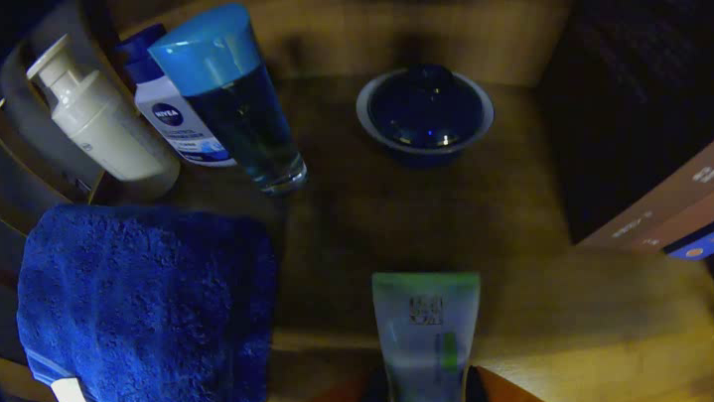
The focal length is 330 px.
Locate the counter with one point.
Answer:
(585, 339)

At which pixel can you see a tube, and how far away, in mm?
[425,369], 123 mm

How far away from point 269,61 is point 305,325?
0.24m

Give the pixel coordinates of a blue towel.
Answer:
(142, 320)

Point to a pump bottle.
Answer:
(97, 121)

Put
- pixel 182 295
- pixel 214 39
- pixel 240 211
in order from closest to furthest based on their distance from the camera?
pixel 214 39
pixel 182 295
pixel 240 211

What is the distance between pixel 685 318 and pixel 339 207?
0.852 feet

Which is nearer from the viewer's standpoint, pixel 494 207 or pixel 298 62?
pixel 494 207

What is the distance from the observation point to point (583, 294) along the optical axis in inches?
5.91

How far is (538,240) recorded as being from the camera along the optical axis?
0.568ft

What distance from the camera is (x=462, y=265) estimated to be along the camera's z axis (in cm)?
17.3

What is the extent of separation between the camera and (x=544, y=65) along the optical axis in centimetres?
21.2

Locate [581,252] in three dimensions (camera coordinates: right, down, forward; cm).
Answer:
(13.7, 3.4, 16.4)

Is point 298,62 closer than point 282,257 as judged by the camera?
No

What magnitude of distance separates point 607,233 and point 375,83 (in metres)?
0.17

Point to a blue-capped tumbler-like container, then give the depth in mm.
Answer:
(236,101), 128 mm

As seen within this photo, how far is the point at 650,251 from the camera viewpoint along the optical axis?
0.501 ft

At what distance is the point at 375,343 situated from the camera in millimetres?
157

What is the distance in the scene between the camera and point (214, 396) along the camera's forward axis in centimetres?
10.4

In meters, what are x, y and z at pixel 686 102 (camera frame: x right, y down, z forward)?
(0.118, -0.052, 0.069)

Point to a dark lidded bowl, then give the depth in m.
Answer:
(425, 114), 0.162 m

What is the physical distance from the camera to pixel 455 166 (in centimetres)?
20.8

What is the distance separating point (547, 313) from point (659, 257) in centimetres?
10.6
